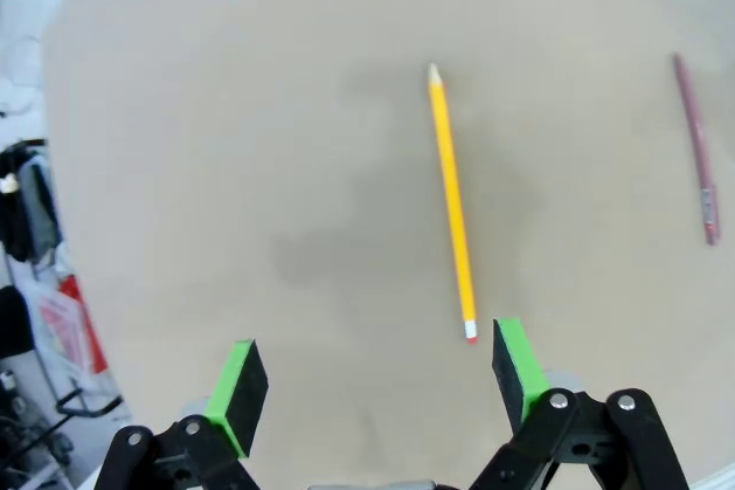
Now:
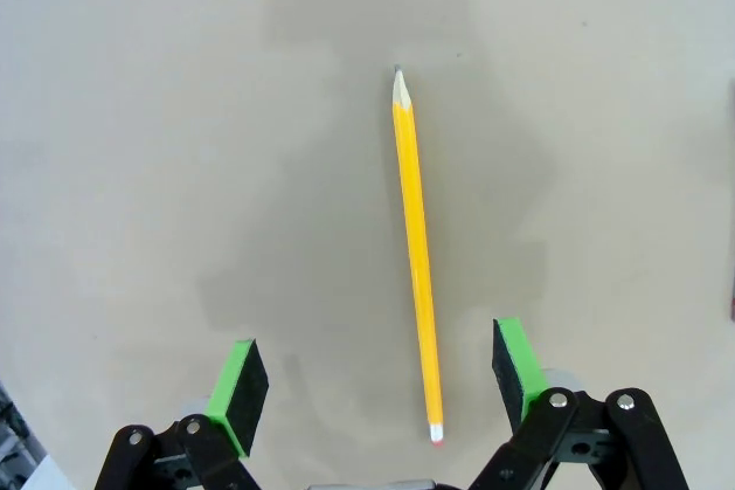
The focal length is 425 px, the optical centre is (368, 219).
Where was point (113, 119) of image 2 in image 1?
[241, 99]
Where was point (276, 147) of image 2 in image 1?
[356, 114]
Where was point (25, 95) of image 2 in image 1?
[166, 84]
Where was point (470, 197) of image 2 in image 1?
[482, 141]
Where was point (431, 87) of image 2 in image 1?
[452, 72]
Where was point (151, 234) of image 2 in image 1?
[264, 177]
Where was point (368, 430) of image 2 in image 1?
[419, 334]
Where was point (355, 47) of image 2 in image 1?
[404, 50]
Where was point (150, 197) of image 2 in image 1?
[266, 151]
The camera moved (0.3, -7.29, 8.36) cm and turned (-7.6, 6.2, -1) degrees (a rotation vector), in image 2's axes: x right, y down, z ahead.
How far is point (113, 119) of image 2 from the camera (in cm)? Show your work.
Same point in image 1: (241, 99)
Lens distortion: too large to triangulate
Depth by eye ≈ 16.6 cm
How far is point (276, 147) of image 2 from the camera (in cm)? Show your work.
Same point in image 1: (356, 114)
Lens distortion: small
With the camera's turn undone = (356, 114) rotated by (7.6, -6.2, 1) degrees = (310, 50)
Disparity in y = 50 - 147 = -97 px
Pixels from centre = 50 - 219 = -169 px
Depth = (focal length × move down - pixels from centre × move ahead) / disparity = (425 × (-7.29) - (-169) × 8.36) / (-97) = (-3098.25 - (-1412.84)) / (-97) = -1685.41 / (-97) = 17.4 cm
